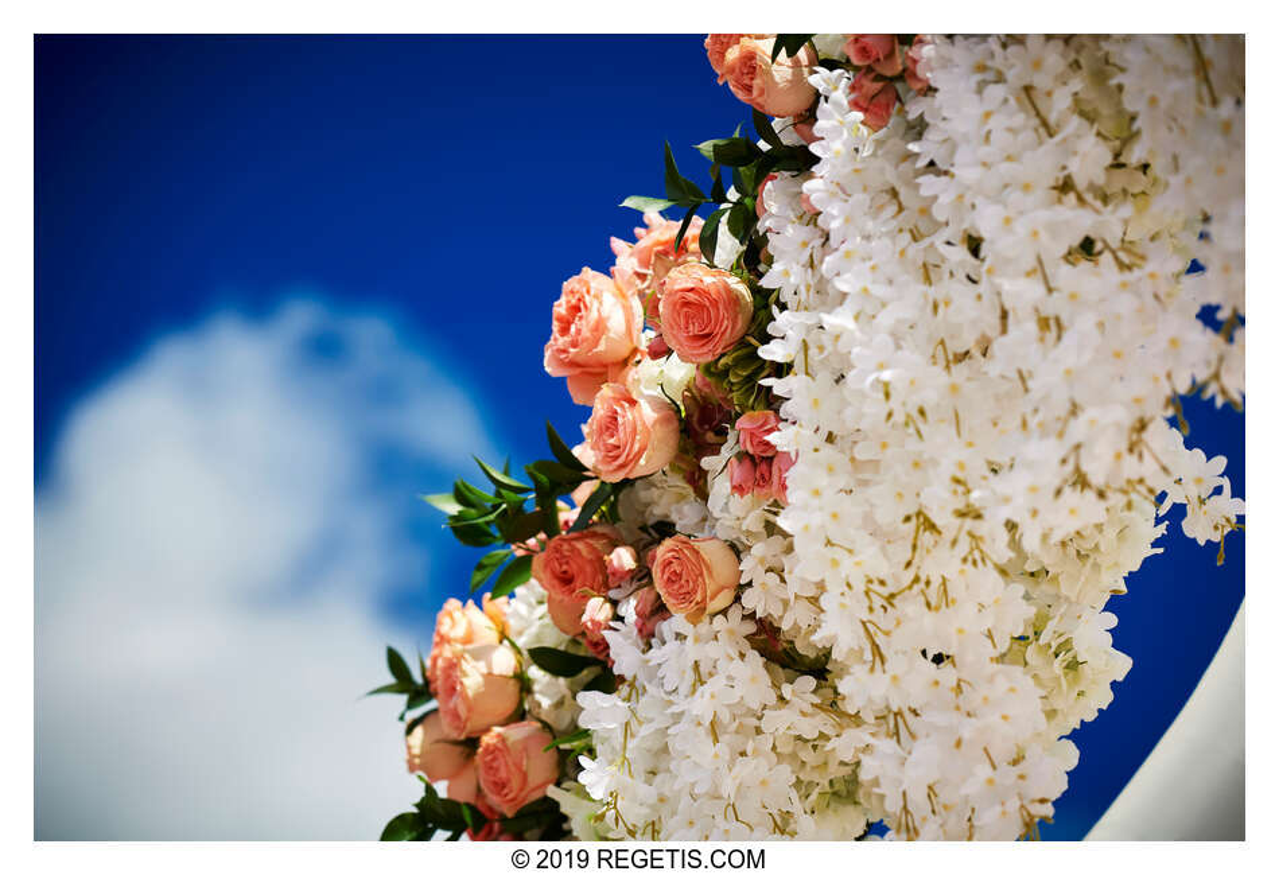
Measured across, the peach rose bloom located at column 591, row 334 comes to 57 mm.
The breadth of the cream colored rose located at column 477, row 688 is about 60 mm.
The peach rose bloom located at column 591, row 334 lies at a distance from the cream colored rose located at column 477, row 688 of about 261 mm.
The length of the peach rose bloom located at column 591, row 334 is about 85 mm.
